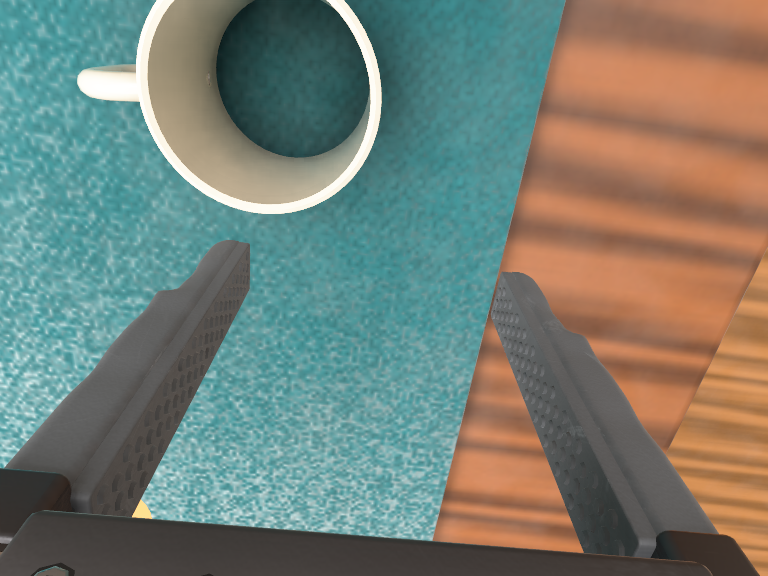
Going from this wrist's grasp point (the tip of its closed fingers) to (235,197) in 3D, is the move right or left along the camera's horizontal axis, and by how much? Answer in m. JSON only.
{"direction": "left", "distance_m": 0.057}

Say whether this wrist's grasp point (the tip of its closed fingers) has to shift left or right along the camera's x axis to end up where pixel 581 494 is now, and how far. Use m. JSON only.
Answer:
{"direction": "right", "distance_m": 0.040}

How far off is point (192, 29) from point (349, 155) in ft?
0.268

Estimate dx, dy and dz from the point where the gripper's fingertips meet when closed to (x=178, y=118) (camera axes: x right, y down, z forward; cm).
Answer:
(-8.2, -6.8, 4.3)

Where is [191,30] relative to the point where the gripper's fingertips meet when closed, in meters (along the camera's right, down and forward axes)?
(-0.076, -0.103, 0.042)

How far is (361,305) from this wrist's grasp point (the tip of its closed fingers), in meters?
0.152

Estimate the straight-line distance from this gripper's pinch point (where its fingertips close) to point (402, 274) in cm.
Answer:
14.2

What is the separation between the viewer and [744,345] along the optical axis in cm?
64.2

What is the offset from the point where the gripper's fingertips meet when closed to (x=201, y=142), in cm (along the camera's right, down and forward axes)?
(-7.7, -6.1, 5.6)

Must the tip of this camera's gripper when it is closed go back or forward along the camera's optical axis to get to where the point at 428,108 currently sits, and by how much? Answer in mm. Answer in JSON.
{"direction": "forward", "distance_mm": 99}

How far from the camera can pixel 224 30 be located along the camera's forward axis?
250 millimetres

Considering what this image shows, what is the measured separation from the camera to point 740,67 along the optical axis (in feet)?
0.881

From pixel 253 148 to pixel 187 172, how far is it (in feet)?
0.239

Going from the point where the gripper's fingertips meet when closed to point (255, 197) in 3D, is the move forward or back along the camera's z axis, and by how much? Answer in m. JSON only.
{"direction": "forward", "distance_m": 0.045}

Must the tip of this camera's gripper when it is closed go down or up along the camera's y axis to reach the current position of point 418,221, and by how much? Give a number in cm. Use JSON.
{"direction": "up", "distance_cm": 3.6}

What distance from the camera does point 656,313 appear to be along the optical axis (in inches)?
13.16

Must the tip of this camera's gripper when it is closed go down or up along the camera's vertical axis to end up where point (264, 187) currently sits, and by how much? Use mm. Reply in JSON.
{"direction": "up", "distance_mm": 42}

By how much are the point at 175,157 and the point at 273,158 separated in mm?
76

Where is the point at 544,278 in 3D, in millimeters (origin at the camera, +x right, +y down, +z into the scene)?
(101, -6, 323)

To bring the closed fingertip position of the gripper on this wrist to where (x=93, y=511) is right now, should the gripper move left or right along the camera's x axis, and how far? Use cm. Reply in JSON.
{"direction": "left", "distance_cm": 3.9}
